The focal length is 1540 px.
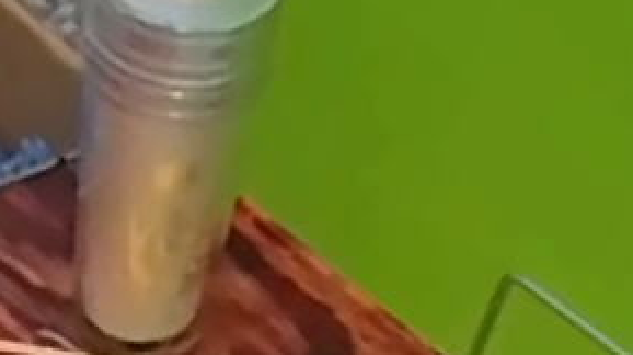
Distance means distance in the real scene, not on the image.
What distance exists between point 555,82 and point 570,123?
22mm

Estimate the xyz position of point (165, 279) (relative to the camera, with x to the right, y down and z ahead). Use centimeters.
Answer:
(-6.3, 4.3, 64.6)

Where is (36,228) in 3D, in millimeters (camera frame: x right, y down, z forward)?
(-129, 23, 702)

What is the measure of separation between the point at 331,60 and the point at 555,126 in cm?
11.4

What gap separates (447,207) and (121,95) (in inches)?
10.18

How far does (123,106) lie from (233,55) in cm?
5.2

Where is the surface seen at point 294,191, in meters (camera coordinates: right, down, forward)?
(-0.011, 0.007, 0.783)

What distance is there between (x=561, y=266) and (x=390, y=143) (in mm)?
104

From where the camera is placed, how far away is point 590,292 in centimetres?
77.1

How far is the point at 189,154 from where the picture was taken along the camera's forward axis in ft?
1.94

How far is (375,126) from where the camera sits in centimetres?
78.1

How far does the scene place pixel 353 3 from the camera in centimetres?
76.7

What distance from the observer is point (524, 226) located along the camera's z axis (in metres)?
0.78

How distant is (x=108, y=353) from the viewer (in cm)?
65.3

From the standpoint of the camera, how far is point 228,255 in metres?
0.71

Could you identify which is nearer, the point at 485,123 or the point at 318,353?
the point at 318,353

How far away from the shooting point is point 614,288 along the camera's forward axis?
77.2 centimetres

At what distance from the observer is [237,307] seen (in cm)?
69.2

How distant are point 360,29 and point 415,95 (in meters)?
0.04

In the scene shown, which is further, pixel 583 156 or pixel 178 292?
pixel 583 156

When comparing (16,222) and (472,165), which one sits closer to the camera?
(16,222)
